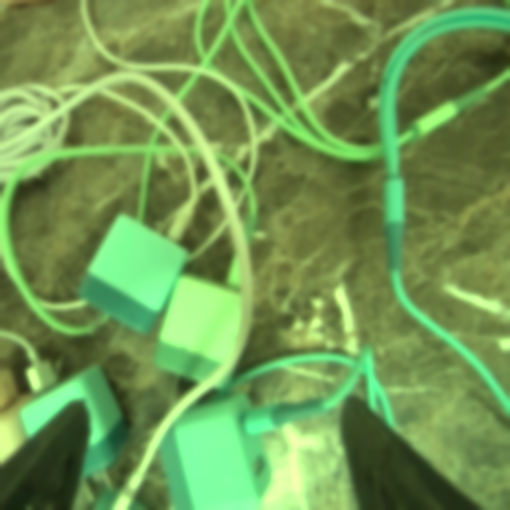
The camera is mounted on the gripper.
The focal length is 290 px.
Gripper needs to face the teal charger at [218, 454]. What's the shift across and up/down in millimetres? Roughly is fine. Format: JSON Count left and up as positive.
{"left_mm": -3, "up_mm": -50}
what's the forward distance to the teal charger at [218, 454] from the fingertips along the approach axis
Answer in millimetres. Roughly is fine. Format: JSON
{"result_mm": 16}
